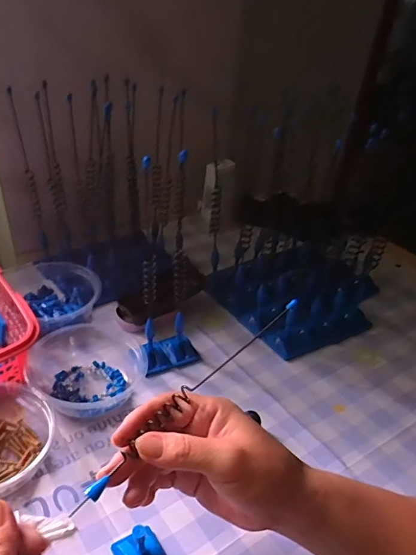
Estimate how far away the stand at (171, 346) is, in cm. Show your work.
Opposite edges: (146, 375), (201, 358)
Real size: about 6.4 cm
Size in the image = sqrt((201 - 146)^2 + (375 - 358)^2) = 58 px
Focal length: about 460 px
Distance from the camera = focal length * real size / size in the image = 460 * 6.4 / 58 = 50.8 cm
